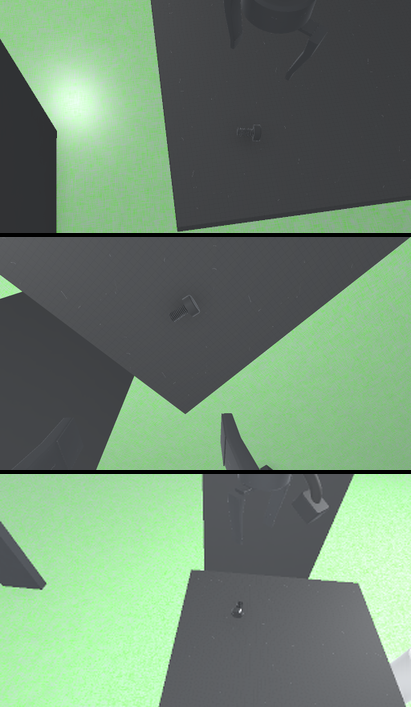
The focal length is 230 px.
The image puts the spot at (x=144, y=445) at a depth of 1.34 m.
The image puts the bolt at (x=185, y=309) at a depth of 0.34 m.
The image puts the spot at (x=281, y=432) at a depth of 1.36 m.
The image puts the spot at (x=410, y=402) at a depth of 1.31 m.
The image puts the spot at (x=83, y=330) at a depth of 0.36 m.
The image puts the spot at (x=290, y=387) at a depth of 1.22 m.
